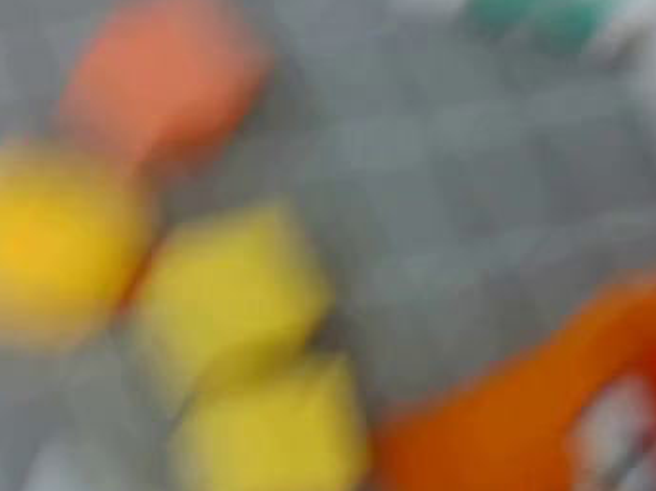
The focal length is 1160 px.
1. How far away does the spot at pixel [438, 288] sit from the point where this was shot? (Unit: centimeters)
~38.9 centimetres
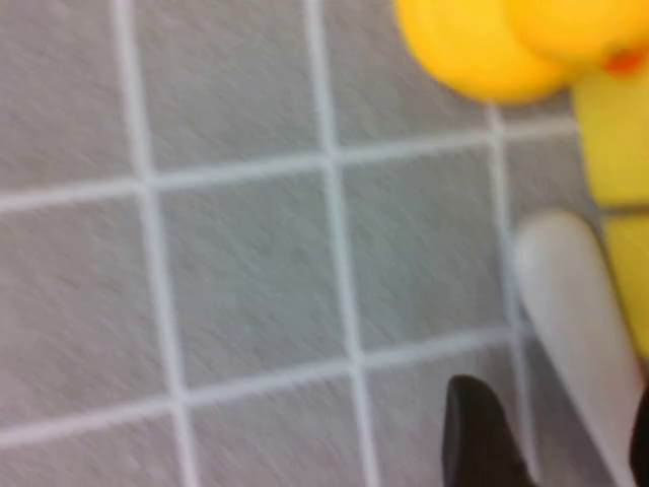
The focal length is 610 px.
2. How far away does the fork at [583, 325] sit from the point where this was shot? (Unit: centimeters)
~16.6 centimetres
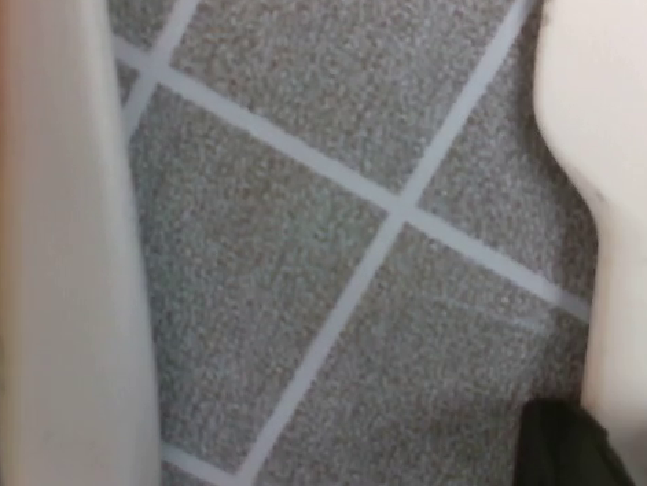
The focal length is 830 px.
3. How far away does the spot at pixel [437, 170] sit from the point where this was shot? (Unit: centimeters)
~11.9 centimetres
